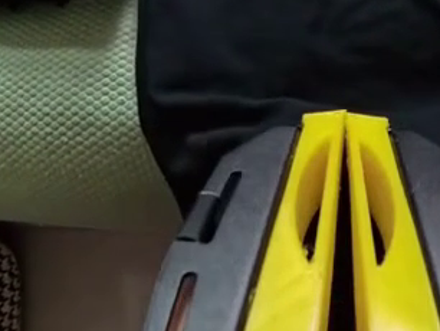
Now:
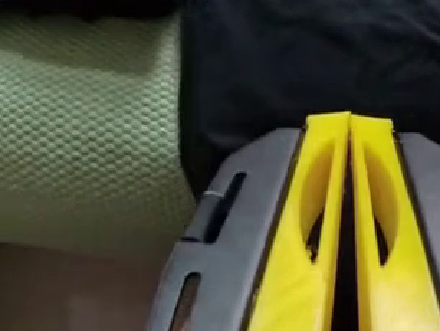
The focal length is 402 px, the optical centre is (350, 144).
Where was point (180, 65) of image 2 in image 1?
[136, 33]
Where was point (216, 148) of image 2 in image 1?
[163, 109]
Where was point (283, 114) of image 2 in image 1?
[232, 68]
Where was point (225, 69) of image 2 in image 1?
[176, 31]
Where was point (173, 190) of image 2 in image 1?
[136, 157]
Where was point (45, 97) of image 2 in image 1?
[21, 80]
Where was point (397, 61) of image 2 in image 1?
out of view
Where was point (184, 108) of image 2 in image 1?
[140, 74]
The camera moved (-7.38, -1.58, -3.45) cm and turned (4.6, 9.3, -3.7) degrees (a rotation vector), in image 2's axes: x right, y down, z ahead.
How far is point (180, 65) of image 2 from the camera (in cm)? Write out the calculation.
Same point in image 1: (136, 33)
Lens distortion: too large to triangulate
Depth by eye: about 29.7 cm
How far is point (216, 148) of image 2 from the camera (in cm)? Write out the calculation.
Same point in image 1: (163, 109)
Lens distortion: too large to triangulate
Depth by eye: about 27.5 cm
